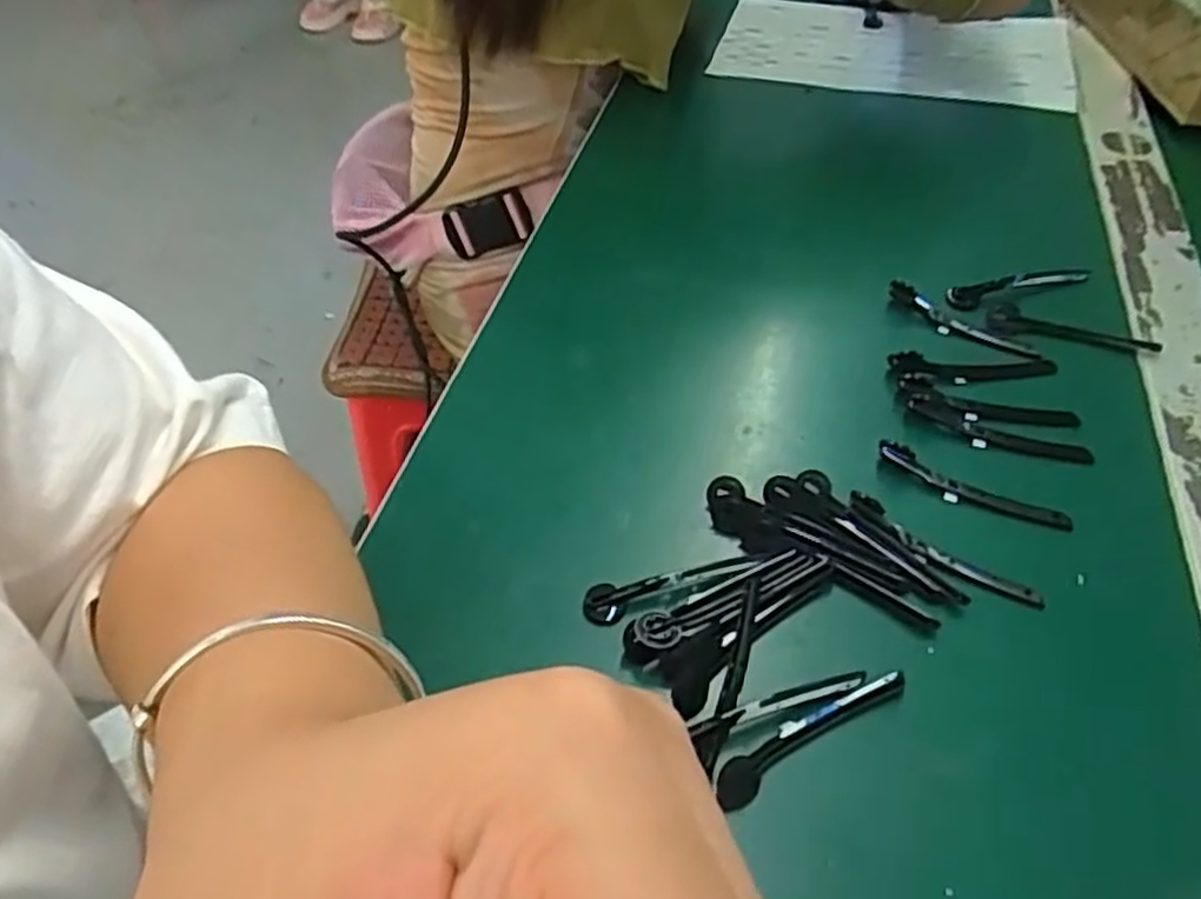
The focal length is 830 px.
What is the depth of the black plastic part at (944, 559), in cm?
30.1
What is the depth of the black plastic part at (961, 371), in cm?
36.7
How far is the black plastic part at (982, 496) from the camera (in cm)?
32.1
